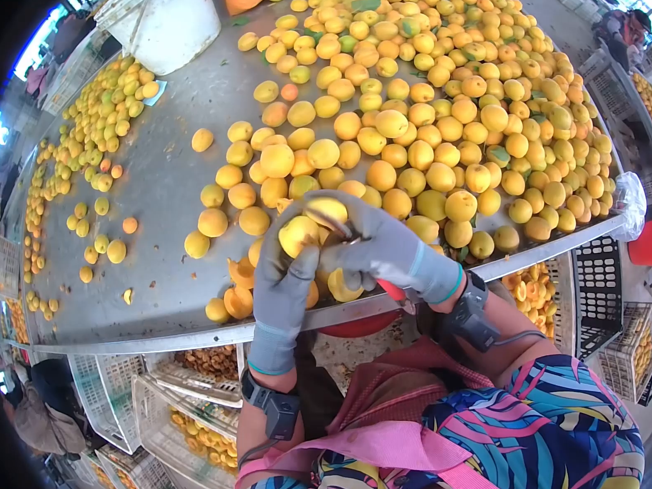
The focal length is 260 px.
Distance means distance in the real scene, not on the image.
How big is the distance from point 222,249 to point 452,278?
1.181 ft

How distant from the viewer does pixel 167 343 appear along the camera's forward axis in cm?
35.2

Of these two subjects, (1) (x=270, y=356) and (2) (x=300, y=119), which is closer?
(1) (x=270, y=356)

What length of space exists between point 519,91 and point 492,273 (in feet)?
1.149

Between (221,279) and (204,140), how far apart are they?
25.4 cm

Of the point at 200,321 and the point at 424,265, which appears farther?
the point at 200,321

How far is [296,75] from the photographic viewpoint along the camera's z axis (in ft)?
1.340

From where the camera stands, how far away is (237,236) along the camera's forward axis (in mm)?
426

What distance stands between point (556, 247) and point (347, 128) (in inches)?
16.34

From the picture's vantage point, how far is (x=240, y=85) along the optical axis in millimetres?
453

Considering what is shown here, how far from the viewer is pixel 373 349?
2.436 ft

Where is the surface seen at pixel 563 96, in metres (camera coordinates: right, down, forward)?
(0.485, -0.332, 0.291)

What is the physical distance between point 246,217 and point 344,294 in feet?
0.618

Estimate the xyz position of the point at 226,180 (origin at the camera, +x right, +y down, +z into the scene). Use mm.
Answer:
(-165, -105, 390)

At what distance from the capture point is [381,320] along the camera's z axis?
502mm

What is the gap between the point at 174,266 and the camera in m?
0.416

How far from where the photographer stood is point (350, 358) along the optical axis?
2.456ft

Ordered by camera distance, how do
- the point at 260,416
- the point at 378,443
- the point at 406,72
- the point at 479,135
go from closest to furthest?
the point at 378,443, the point at 260,416, the point at 479,135, the point at 406,72

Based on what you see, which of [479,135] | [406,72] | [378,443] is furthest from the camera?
[406,72]

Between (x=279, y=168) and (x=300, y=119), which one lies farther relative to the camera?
(x=300, y=119)

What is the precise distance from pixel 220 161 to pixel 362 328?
43.7 centimetres

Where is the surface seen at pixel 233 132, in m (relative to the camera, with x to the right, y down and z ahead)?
(-0.166, -0.192, 0.394)

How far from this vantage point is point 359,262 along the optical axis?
0.243 m
